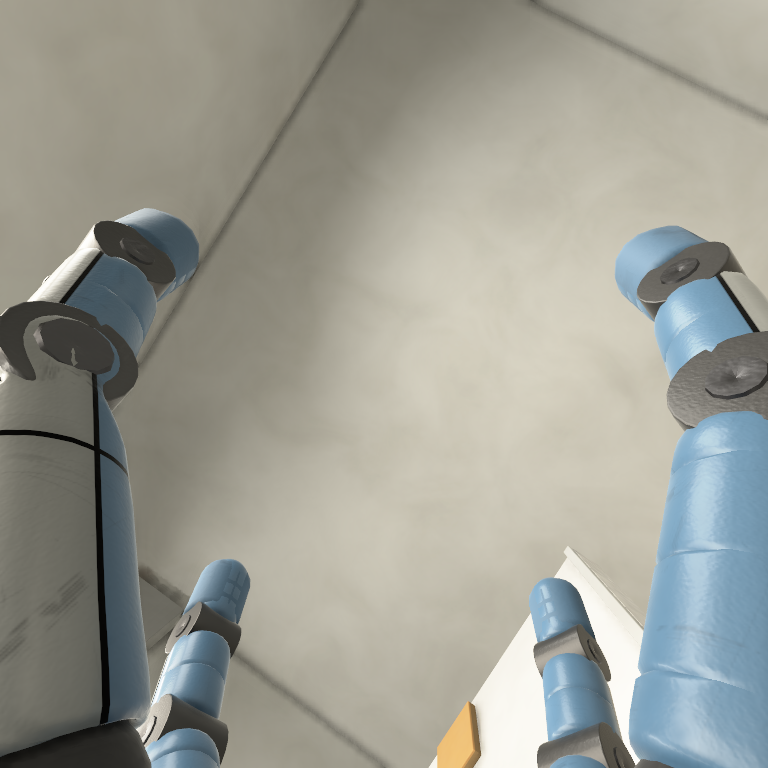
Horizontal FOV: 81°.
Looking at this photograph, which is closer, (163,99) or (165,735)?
(165,735)

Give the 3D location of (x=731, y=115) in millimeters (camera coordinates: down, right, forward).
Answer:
(-1072, 1387, 1801)

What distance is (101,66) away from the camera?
3.930 ft

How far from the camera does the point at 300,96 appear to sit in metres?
2.00

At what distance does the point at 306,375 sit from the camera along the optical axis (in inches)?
77.63

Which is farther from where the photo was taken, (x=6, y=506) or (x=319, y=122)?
(x=319, y=122)

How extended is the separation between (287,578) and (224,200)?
1655 mm

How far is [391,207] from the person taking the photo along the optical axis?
1948 mm

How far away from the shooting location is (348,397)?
6.391 ft

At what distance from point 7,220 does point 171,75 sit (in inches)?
25.59

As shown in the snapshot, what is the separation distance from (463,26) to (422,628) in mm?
2561

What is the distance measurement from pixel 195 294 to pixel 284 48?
3.451 feet

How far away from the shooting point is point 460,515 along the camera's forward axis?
188.1 cm

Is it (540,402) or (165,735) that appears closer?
(165,735)

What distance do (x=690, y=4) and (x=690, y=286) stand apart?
2.22m

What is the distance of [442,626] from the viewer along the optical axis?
187.7cm

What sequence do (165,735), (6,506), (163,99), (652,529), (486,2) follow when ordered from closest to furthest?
(6,506)
(165,735)
(163,99)
(652,529)
(486,2)

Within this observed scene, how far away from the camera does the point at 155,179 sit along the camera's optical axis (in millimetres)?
1558

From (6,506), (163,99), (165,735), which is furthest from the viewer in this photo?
(163,99)

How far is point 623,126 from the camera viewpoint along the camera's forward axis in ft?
6.06

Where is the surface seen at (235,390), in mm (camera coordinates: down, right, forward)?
(29, -661, 2007)

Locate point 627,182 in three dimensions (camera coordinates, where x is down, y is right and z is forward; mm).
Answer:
(-822, 993, 1839)

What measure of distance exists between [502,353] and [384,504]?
0.81 m
